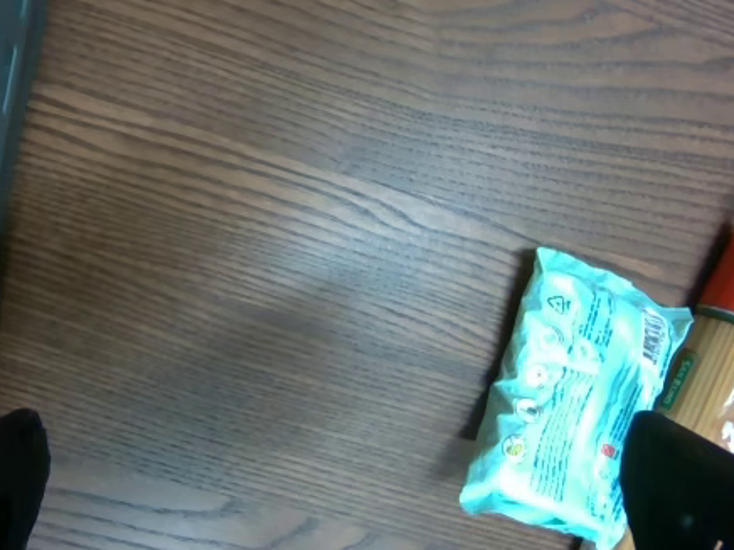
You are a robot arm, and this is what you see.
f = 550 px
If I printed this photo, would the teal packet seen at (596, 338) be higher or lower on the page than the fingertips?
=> higher
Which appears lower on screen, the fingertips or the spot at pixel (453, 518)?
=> the spot at pixel (453, 518)
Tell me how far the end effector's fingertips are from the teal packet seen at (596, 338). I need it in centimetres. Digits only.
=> 19.7
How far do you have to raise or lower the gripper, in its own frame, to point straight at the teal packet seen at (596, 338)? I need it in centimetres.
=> down: 7.4
